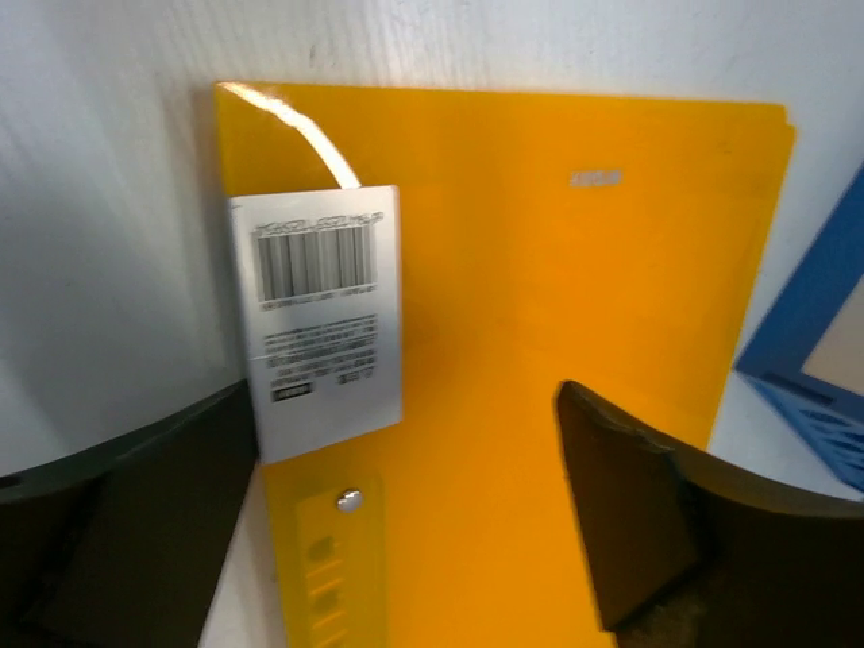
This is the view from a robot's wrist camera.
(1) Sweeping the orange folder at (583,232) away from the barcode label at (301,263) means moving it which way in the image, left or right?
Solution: right
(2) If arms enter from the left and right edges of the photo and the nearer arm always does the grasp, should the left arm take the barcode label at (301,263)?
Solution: yes
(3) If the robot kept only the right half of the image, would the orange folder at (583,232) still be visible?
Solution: yes
